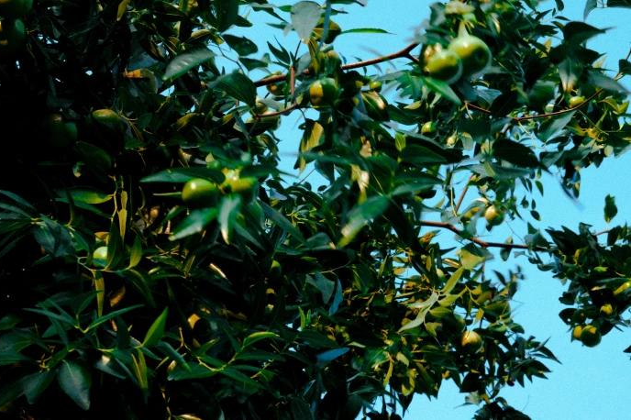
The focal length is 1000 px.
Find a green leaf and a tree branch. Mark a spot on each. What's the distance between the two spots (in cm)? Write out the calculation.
Green leaf: at (184, 175), depth ≈ 122.0 cm
Tree branch: at (351, 65), depth ≈ 144.6 cm
Gap across the image ≈ 27.4 cm
Depth gap = 144.6 − 122.0 = 22.6 cm
Straight-line distance = √(gap across the image² + depth gap²) = √(27.4² + 22.6²) = 35.5 cm
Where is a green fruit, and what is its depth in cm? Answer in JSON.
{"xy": [471, 55], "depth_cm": 129.1}
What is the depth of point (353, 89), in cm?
138.0
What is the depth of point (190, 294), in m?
1.622
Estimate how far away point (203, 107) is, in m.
1.706
